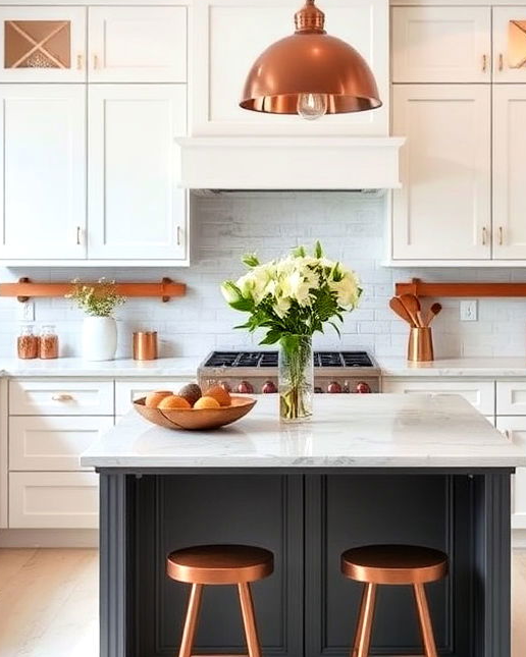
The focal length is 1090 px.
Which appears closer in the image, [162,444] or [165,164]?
[162,444]

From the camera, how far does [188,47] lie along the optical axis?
5.21 meters

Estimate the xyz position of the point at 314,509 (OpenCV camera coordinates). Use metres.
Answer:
(0.16, 0.56, 3.40)

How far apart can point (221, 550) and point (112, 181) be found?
2596 mm

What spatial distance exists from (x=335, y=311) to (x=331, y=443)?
17.6 inches

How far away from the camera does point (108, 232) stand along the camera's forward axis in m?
5.31

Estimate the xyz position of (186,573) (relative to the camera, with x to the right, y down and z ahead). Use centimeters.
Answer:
(-21, 68, 303)

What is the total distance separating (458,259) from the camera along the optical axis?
206 inches

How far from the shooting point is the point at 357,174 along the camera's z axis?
5.03 meters

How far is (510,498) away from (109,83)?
10.2 feet

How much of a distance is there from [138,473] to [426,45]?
304 cm

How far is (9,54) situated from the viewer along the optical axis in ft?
17.4

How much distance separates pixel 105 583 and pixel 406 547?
873 mm

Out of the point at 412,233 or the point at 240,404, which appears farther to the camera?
the point at 412,233

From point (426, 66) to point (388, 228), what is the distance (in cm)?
80

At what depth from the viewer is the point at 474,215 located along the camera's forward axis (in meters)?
5.23

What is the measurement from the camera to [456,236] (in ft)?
17.2

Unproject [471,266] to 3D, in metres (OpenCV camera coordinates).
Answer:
(1.01, -0.30, 5.28)

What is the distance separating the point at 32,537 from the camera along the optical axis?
5.29 meters

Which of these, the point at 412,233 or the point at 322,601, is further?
the point at 412,233

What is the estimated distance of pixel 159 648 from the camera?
344cm
